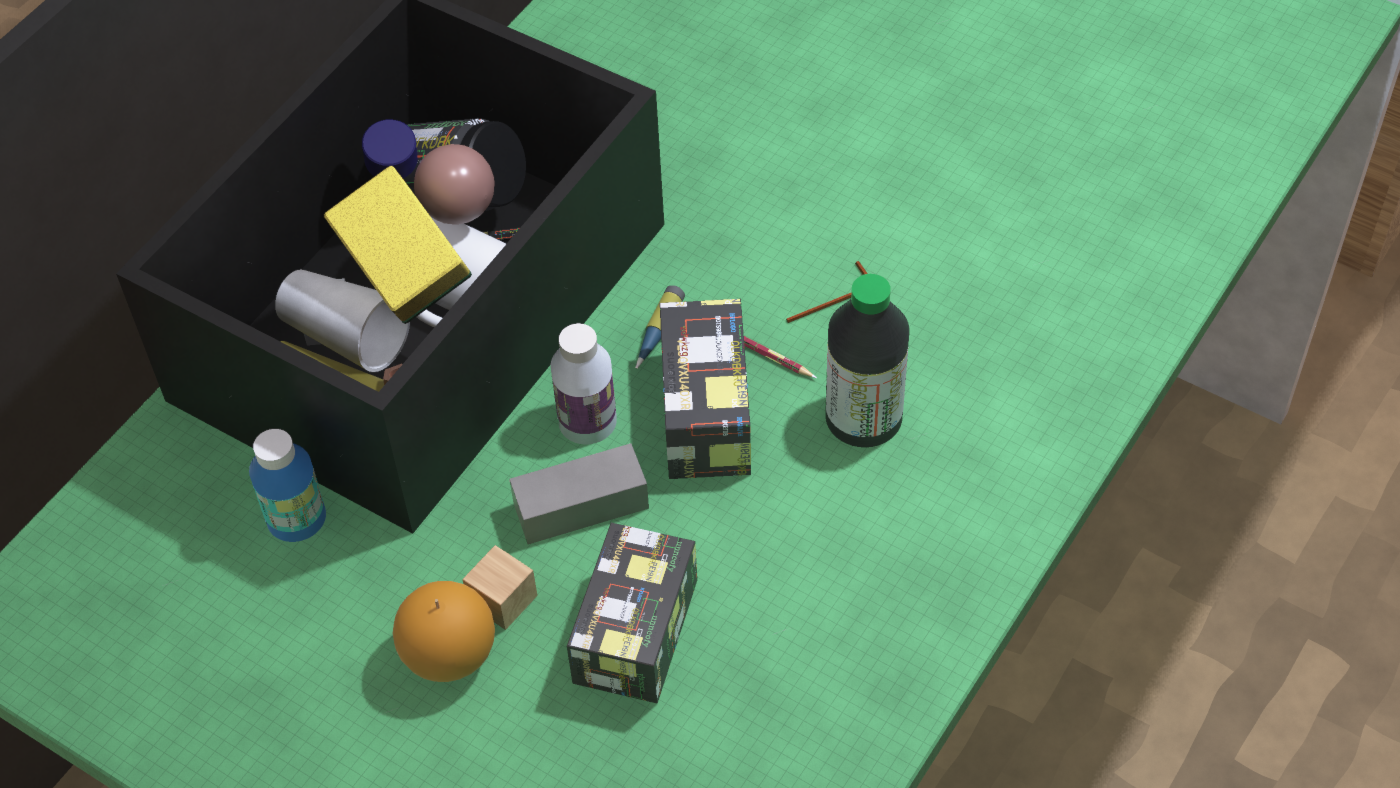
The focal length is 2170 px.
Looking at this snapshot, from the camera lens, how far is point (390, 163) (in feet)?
6.009

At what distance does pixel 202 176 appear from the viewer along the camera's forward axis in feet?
6.960

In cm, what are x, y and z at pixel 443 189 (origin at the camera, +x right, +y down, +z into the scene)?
(-21.0, -16.8, 177.5)

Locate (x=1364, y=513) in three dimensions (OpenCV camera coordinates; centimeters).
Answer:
(77.8, 14.0, 253.7)

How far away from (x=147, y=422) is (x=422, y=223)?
305 millimetres

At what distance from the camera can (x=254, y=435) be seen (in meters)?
1.780

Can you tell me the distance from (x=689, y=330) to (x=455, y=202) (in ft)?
0.719

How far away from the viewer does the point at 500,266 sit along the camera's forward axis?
169.0 centimetres

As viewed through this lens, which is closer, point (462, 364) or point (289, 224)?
point (462, 364)

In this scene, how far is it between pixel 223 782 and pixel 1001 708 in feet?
3.419

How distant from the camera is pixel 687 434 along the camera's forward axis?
5.646 ft

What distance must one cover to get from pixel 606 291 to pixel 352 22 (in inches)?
20.97

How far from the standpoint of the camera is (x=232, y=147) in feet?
7.033

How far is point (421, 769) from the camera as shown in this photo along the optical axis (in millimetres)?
1623

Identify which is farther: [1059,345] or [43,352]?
[43,352]

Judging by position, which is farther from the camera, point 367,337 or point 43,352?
point 43,352

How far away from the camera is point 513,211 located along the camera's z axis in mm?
1944
